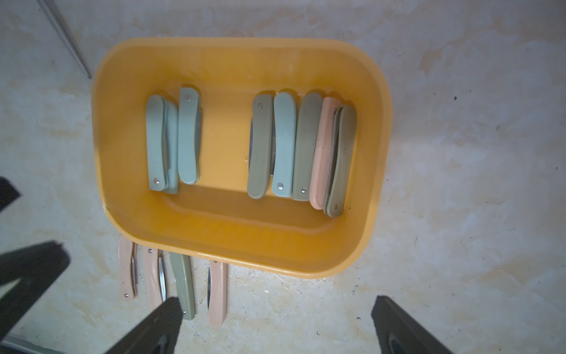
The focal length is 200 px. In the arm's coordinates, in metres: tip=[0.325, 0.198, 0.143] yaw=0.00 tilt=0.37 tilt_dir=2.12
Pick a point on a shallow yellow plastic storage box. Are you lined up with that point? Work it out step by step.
Shallow yellow plastic storage box: at (270, 234)
Going straight down, the gripper lands at: (303, 216)
Offset right in the image ≈ -0.033 m
Offset up in the image ≈ -0.016 m
Image right, in the arm's axes = (cos(yaw), sin(yaw)) = (cos(0.00), sin(0.00)) = (1.000, 0.000)
Image up, in the arm's axes = (-sin(yaw), cos(yaw)) = (0.000, 1.000)
Move = offset right * image right + offset up * image up = -0.033 * (1.000, 0.000) + (-0.016) * (0.000, 1.000) = (-0.033, -0.016) m
Target = tip + move = (0.325, 0.198) + (-0.033, -0.016) = (0.292, 0.182) m
Length of the move = sqrt((-0.033)^2 + (-0.016)^2) = 0.037 m
Lined up (within 0.02 m)? 0.037 >= 0.02, so no
